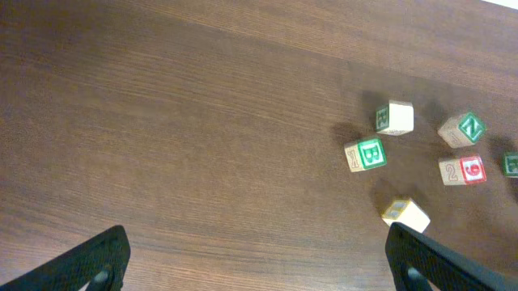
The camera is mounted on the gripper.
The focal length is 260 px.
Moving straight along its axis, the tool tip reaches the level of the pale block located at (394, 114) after 8.7 inches.
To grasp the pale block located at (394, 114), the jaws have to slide right.
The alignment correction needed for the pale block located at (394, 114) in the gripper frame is 6.2 inches to the right and 1.1 inches down.
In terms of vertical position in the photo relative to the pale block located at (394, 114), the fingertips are further down.
